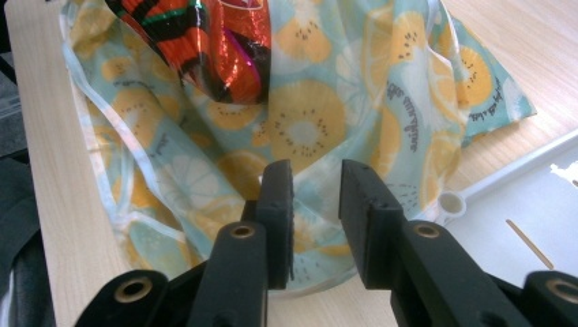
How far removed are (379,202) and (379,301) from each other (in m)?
0.128

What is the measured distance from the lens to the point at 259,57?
0.150m

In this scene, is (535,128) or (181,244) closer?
(181,244)

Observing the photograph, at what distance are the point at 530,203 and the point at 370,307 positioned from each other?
0.135 meters

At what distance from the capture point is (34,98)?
10.26 inches

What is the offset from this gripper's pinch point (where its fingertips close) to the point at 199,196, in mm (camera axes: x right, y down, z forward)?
(-60, 13, 59)

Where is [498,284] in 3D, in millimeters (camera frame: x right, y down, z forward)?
(43, 25, 61)

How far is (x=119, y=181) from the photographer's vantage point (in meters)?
0.197

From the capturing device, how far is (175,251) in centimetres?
16.7

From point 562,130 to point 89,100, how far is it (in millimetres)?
367

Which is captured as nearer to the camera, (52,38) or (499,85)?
(499,85)

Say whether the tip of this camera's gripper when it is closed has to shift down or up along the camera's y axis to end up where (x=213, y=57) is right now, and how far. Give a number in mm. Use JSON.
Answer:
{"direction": "up", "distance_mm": 58}

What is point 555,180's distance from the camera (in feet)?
0.692

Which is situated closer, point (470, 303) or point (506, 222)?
point (470, 303)

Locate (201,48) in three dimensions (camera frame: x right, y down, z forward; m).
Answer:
(-0.042, -0.056, 0.143)

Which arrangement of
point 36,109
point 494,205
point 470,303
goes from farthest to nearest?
1. point 36,109
2. point 494,205
3. point 470,303

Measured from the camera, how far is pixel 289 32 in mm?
147

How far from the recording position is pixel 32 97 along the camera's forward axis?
0.261 m

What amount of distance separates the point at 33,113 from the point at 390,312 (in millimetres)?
318

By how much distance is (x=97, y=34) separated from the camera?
212 mm

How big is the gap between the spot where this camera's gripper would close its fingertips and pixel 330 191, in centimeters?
3.4

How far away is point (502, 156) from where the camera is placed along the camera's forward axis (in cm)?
22.2

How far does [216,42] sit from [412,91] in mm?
94

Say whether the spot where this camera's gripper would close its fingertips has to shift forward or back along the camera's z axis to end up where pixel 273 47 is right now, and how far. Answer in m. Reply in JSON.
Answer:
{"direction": "forward", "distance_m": 0.037}

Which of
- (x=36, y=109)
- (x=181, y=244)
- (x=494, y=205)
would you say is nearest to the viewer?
(x=181, y=244)

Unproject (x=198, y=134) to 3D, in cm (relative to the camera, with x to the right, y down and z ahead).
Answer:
(-6.7, -2.2, 22.0)

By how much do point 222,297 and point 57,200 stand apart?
22.3cm
